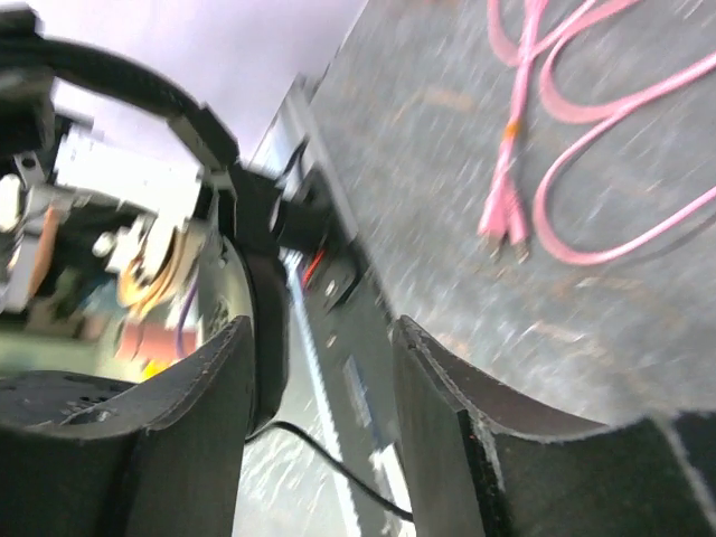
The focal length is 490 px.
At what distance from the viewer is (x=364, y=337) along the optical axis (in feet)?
1.50

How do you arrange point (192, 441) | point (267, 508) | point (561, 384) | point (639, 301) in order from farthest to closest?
point (267, 508), point (561, 384), point (639, 301), point (192, 441)

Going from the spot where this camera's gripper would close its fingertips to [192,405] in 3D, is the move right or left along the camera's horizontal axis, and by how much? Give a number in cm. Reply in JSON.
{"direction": "left", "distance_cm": 1.8}

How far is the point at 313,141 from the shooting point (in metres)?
0.64

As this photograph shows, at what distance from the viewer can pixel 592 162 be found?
0.31 m

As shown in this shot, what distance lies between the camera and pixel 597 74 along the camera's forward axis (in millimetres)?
321

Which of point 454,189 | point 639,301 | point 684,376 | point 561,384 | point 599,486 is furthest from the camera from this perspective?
point 454,189

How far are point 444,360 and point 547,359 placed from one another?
226 mm

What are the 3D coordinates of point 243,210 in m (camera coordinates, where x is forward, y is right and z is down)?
(0.196, -0.047, -0.024)

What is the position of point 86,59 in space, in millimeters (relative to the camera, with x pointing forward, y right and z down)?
(156, -91, -70)

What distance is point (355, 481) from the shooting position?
1.374 feet

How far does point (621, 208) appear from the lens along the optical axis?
0.29 meters

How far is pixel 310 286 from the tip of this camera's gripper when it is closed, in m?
0.41

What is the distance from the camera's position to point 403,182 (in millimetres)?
464

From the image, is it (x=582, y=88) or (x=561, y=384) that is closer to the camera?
(x=561, y=384)

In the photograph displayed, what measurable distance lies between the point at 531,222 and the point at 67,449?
0.33m

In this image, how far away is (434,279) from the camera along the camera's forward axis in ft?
1.32

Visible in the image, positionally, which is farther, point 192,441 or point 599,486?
point 192,441

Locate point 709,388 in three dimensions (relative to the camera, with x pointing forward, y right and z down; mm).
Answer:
(237, 166, 57)

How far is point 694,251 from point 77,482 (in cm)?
28.9

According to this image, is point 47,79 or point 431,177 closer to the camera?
point 47,79

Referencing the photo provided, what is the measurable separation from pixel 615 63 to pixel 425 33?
0.739 feet

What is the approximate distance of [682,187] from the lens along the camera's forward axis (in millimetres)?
266

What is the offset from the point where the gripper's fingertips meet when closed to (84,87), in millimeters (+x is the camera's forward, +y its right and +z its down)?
(11, -83, -80)

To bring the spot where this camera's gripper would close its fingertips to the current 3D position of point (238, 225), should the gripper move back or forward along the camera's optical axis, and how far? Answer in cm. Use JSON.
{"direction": "forward", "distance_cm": 4.6}

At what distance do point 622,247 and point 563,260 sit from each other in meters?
0.04

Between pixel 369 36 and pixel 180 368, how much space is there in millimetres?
570
